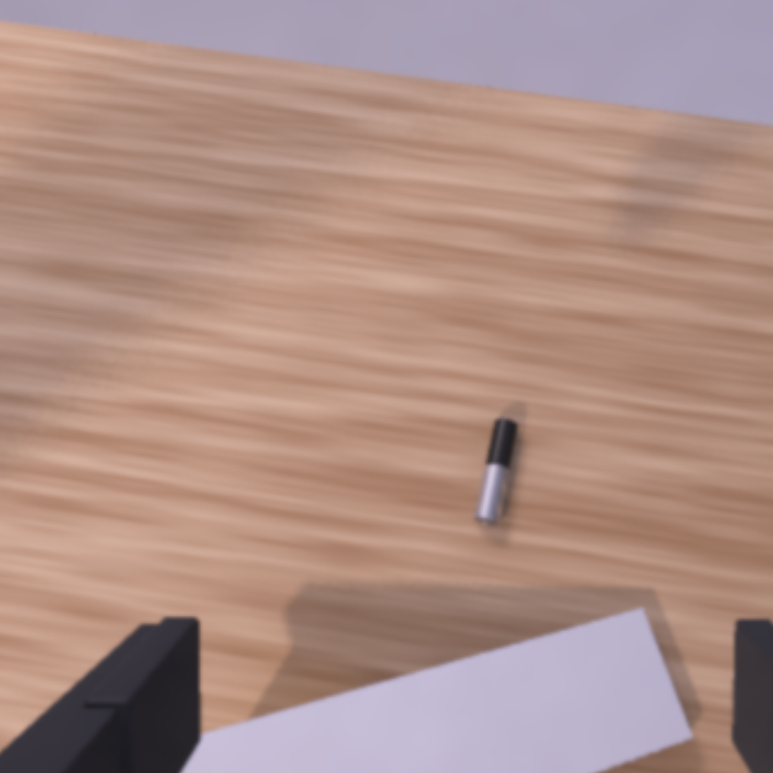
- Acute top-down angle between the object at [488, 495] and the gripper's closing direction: 78 deg
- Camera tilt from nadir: 25 deg
